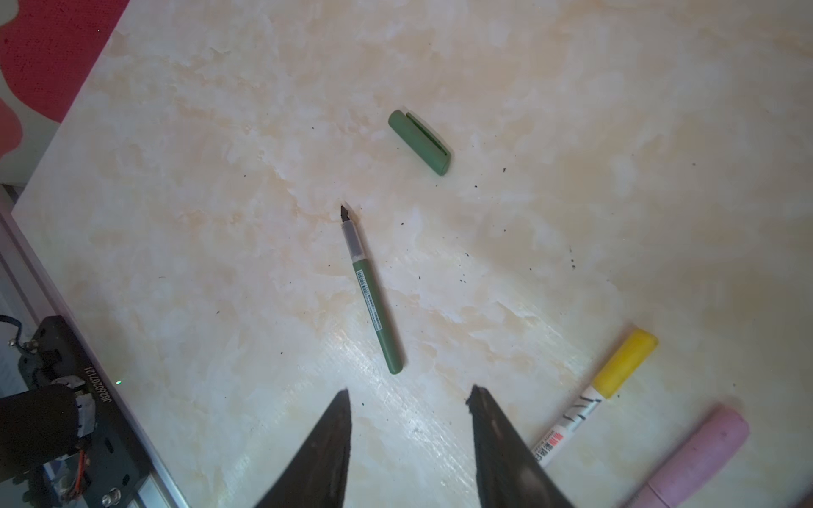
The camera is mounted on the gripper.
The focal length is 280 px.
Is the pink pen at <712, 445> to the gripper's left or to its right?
It's right for the pink pen at <712, 445>.
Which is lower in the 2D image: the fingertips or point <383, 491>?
In the 2D image, point <383, 491> appears lower than the fingertips.
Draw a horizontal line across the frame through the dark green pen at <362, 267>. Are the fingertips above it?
No.
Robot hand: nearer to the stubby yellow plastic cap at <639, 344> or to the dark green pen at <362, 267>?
It would be the dark green pen.
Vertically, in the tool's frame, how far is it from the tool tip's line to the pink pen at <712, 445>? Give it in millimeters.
Offset is 70 millimeters down.
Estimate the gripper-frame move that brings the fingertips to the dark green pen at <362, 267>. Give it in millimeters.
The fingertips will meet the dark green pen at <362, 267> after a gripper-frame move of 33 millimeters left, 23 millimeters down and 118 millimeters forward.
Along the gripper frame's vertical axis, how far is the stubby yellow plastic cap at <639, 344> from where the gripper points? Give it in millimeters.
The up/down offset of the stubby yellow plastic cap at <639, 344> from the tool axis, in the gripper's own frame, is 33 millimeters down.
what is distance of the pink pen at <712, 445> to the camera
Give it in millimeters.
The pink pen at <712, 445> sits about 149 millimeters away.
